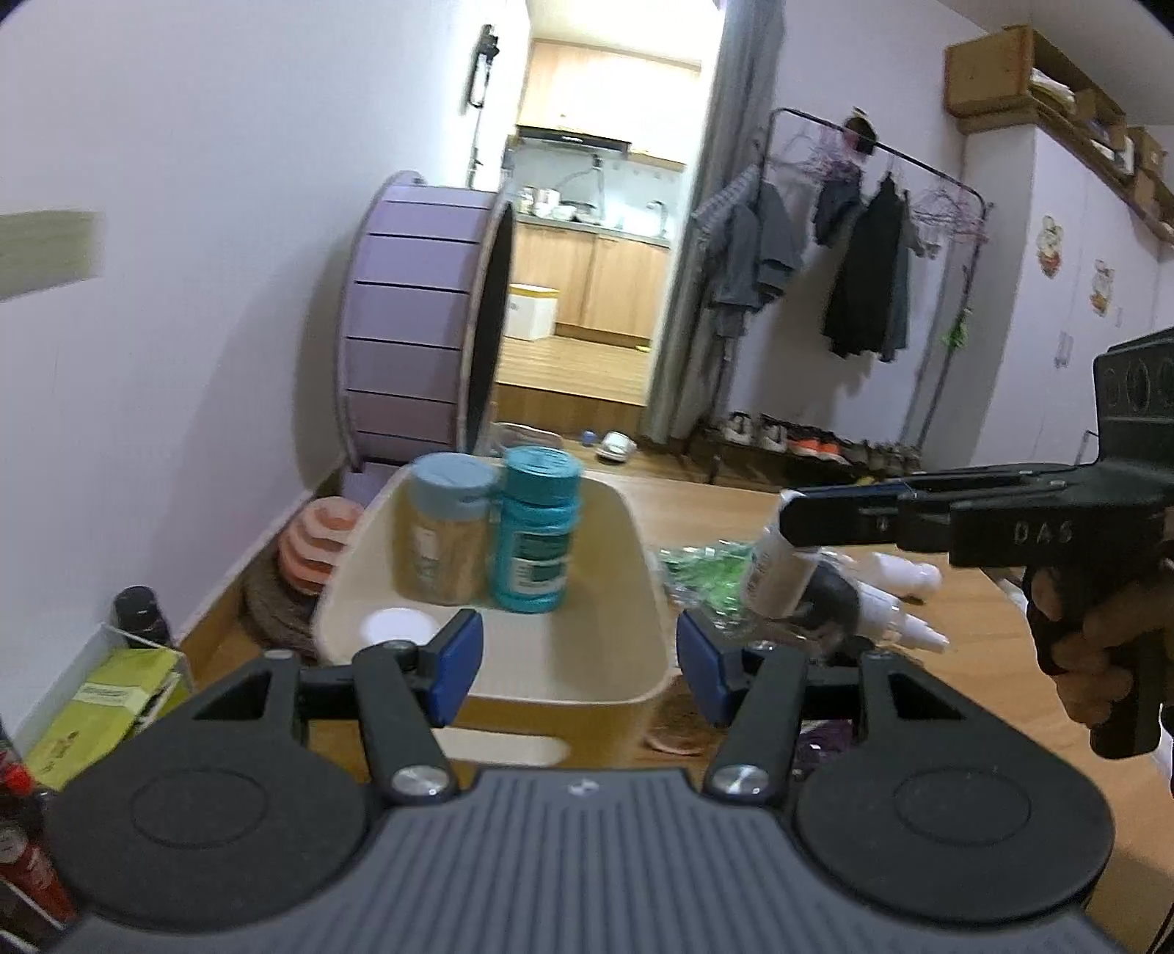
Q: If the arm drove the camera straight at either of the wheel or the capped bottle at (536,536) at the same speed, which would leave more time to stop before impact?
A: the wheel
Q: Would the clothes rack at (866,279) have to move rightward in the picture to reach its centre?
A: no
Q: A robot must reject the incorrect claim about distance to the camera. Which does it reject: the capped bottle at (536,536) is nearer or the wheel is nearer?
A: the wheel is nearer
